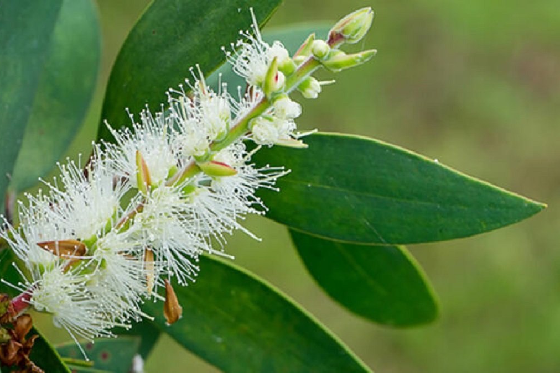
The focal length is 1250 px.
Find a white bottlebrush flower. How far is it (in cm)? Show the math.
Position in the image: (67, 301)
Endpoints: (19, 271), (112, 334)
Size in pixels = √((112 - 19)² + (334 - 271)²) = 112 px
Physical size ≈ 2.6 cm
Depth = focal length · physical size / size in pixels = 1250 · 2.6 / 112 = 29.0 cm
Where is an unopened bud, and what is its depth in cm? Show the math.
Position in the image: (347, 59)
Endpoints: (322, 63), (374, 54)
Size in pixels = √((374 - 322)² + (63 - 54)²) = 53 px
Physical size ≈ 1.1 cm
Depth = focal length · physical size / size in pixels = 1250 · 1.1 / 53 = 25.9 cm
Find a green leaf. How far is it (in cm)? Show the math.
Position in the image: (381, 193)
Endpoints: (255, 161), (540, 209)
Size in pixels = √((540 - 255)² + (209 - 161)²) = 289 px
Physical size ≈ 7.1 cm
Depth = focal length · physical size / size in pixels = 1250 · 7.1 / 289 = 30.7 cm
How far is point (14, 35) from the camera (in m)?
0.31
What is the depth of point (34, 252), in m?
0.29
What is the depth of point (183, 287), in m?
0.33
